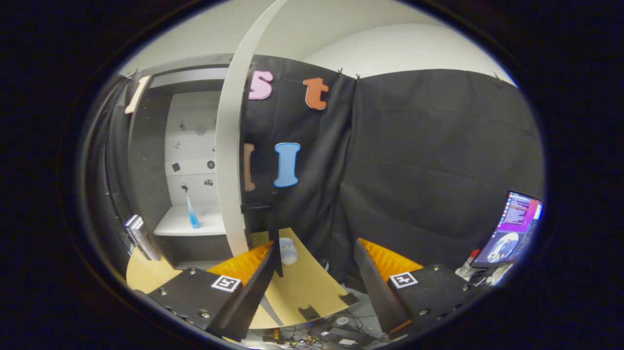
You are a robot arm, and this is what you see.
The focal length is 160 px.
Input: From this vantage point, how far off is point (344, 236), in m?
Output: 1.347 m
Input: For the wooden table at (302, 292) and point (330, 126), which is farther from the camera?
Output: point (330, 126)
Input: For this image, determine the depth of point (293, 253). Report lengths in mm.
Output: 809 mm
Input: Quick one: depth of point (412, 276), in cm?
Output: 6.5 cm
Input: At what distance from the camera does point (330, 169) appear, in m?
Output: 1.218 m
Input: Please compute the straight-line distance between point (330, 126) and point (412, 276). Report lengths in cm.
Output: 114.7 cm
